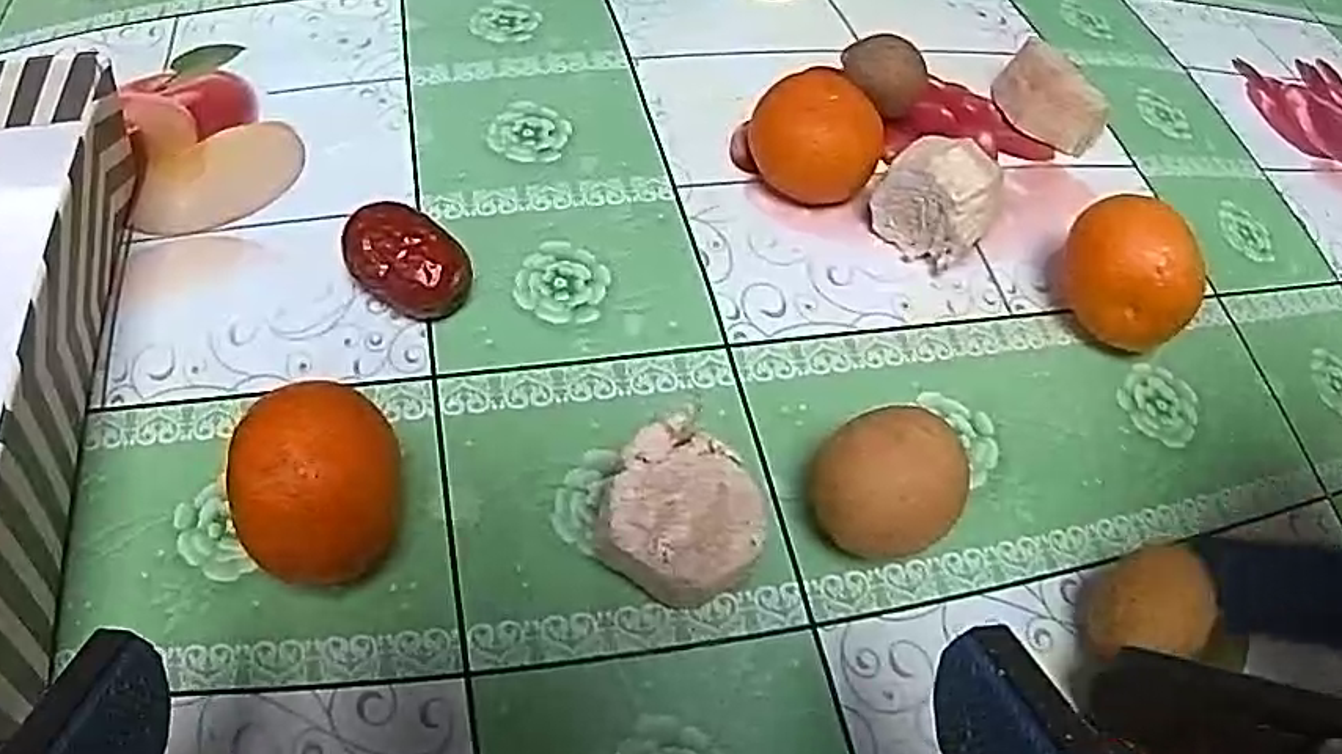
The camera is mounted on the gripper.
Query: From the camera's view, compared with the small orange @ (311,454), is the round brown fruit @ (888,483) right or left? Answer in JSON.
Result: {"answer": "right"}
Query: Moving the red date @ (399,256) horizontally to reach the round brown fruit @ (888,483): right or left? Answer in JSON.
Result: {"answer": "right"}
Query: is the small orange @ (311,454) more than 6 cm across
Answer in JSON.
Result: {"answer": false}
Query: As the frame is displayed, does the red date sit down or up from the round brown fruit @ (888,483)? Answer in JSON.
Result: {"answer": "up"}
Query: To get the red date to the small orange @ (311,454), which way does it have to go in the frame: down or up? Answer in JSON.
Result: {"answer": "down"}
